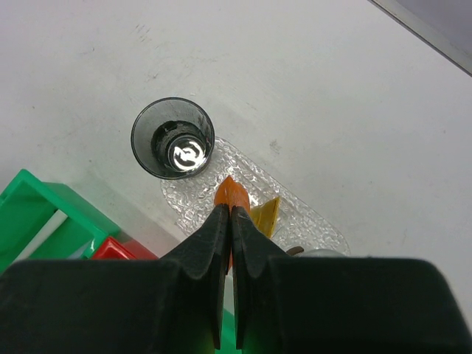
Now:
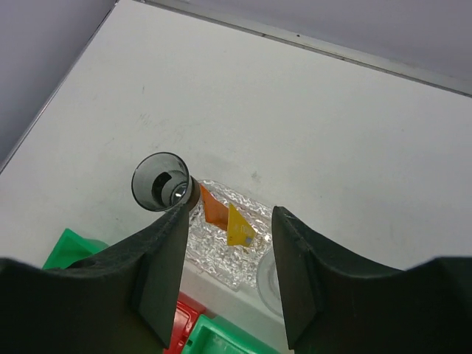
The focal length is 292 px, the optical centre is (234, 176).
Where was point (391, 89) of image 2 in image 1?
[445, 80]
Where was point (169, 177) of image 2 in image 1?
[175, 126]
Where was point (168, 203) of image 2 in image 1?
[164, 158]
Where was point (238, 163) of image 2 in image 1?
[257, 124]
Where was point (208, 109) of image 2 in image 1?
[230, 43]
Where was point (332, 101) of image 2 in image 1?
[380, 76]
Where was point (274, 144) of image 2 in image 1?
[303, 112]
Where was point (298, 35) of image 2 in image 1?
out of view
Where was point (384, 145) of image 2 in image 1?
[421, 144]
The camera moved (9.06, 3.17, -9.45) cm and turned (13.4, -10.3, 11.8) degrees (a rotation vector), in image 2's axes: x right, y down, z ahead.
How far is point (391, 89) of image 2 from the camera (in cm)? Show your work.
Same point in image 1: (445, 80)
Lens distortion: small
With the camera's turn undone = (445, 80) rotated by (-13.4, 10.3, -11.8) degrees = (497, 93)
Disparity in x = 497 - 391 = 106 px
Pixels from centre = 497 - 234 = 263 px
Depth = (focal length * move right - pixels from centre * move ahead) / disparity = (292 * 9.06 - 263 * (-9.45)) / 106 = (2645.52 - (-2485.35)) / 106 = 5130.87 / 106 = 48.4 cm
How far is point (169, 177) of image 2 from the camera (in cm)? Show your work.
Same point in image 1: (175, 126)
Lens distortion: small
With the camera's turn undone = (175, 126) rotated by (-13.4, 10.3, -11.8) degrees = (227, 202)
Disparity in x = 227 - 169 = 58 px
Pixels from centre = 227 - 234 = -7 px
Depth = (focal length * move right - pixels from centre * move ahead) / disparity = (292 * 9.06 - (-7) * (-9.45)) / 58 = (2645.52 - 66.15) / 58 = 2579.37 / 58 = 44.5 cm
